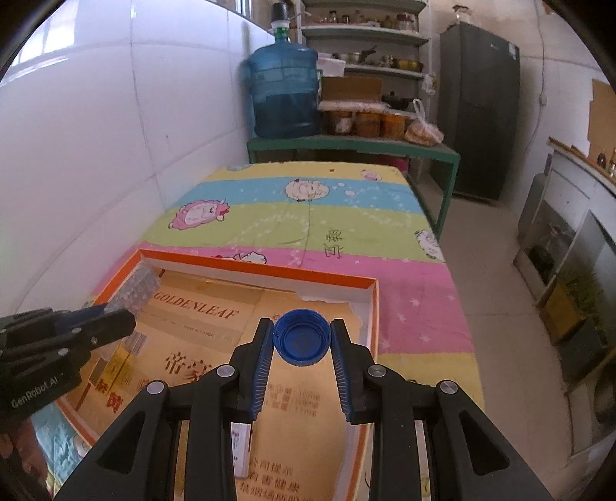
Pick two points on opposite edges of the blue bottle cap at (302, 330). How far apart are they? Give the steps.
Real size ≈ 3.1 cm
Edges: (302, 308), (302, 366)
Size in the image = 366 - 308 = 58 px
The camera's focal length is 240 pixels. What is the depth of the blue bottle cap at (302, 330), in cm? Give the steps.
Depth = focal length * real size / size in the image = 240 * 3.1 / 58 = 12.8 cm
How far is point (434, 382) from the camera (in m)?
0.160
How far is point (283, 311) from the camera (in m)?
0.223
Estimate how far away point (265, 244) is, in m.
0.310
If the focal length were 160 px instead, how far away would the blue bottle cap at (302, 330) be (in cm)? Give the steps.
Depth = focal length * real size / size in the image = 160 * 3.1 / 58 = 8.6 cm
